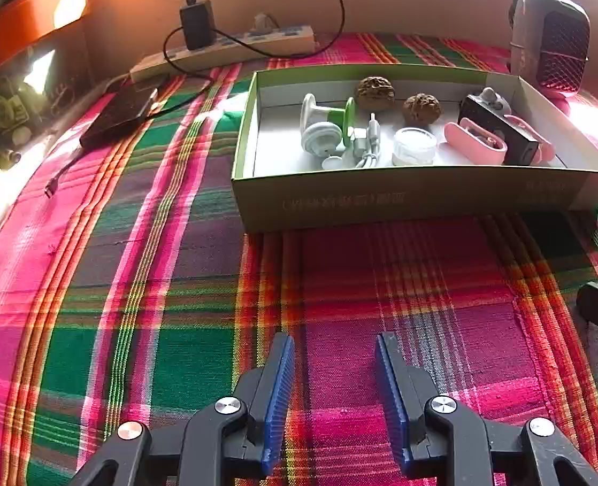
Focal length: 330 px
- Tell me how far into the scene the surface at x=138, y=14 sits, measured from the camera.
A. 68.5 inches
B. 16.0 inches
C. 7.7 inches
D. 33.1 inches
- B
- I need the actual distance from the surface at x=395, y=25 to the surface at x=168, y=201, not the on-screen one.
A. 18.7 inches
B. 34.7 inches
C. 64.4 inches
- A
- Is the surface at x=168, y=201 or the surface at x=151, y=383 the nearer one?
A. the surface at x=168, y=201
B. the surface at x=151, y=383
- B
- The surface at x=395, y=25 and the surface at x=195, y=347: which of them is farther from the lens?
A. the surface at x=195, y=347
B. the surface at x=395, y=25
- B
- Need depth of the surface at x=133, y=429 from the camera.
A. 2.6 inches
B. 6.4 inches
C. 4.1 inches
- A
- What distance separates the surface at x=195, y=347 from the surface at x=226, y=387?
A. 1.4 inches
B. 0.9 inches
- B
